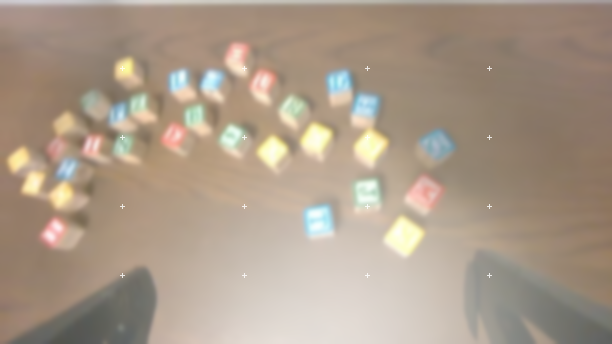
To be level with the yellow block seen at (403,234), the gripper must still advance 198 mm.
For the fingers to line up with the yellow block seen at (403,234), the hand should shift 105 mm right.
